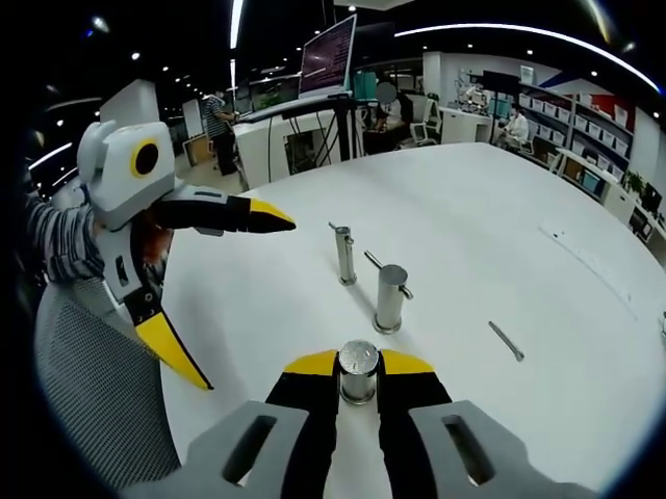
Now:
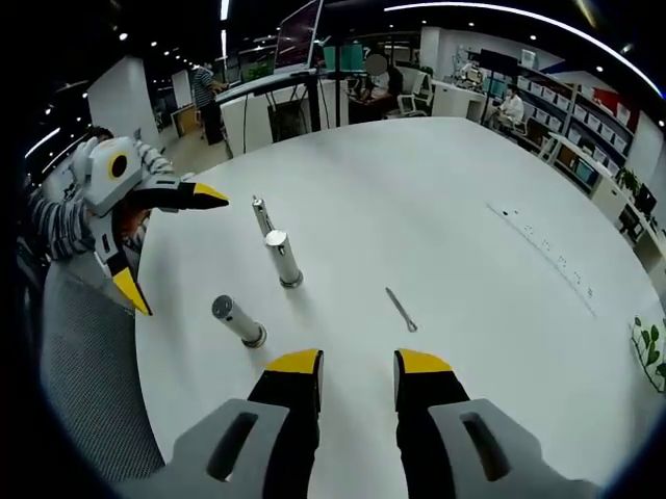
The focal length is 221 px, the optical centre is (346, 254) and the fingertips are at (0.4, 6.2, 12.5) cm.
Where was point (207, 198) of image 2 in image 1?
[268, 218]
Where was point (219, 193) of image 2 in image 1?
[282, 213]
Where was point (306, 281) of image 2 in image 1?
[405, 324]
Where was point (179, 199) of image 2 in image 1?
[227, 217]
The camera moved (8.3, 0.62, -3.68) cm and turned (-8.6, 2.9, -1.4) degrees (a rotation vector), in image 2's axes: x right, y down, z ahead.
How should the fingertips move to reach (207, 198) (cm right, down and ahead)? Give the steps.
In image 1: (268, 218)
Lens distortion: too large to triangulate
Estimated depth ≈ 21.5 cm
Right of the camera ≈ -16.2 cm
Down from the camera ≈ -6.6 cm
Offset = (right, down, depth) - fingertips = (-16.2, -6.6, 21.5) - (0.4, 6.2, 12.5) = (-16.6, -12.8, 9.0) cm
Would the fingertips close on that exact spot? no
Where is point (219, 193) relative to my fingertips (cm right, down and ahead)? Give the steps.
In image 1: (282, 213)
Lens distortion: too large to triangulate
Estimated depth ≈ 22.5 cm
Right of the camera ≈ -15.1 cm
Down from the camera ≈ -7.2 cm
Offset = (right, down, depth) - fingertips = (-15.1, -7.2, 22.5) - (0.4, 6.2, 12.5) = (-15.5, -13.4, 10.0) cm
Would the fingertips close on that exact spot? no
